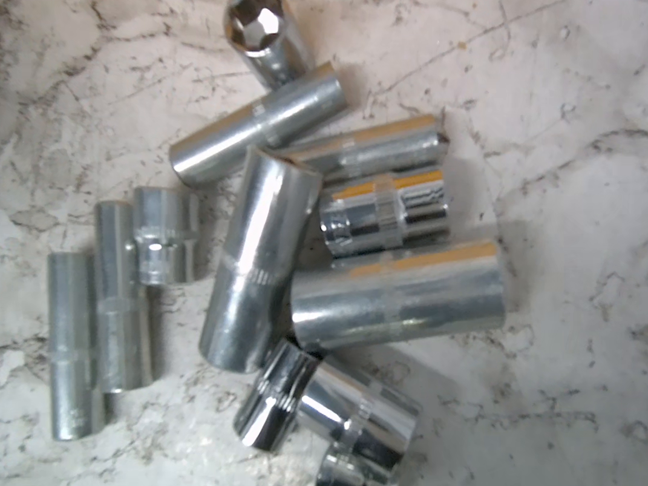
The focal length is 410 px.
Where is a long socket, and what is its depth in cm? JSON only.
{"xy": [299, 108], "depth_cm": 10.5}
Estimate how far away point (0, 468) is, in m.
0.12
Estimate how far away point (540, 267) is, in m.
0.10
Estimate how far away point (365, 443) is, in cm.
9.4
